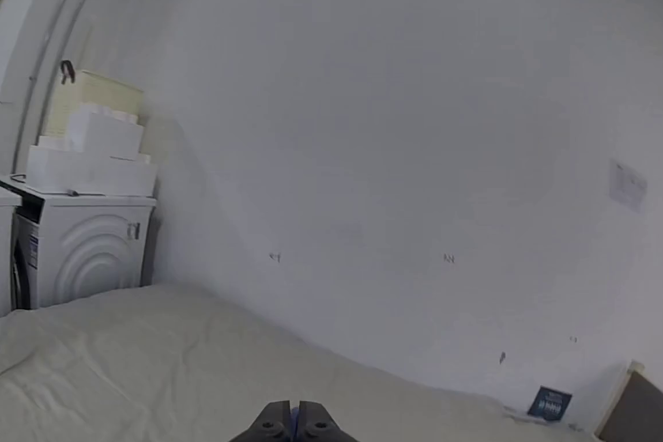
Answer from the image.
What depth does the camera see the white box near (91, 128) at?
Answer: 38.6 inches
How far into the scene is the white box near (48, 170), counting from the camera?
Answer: 34.1 inches
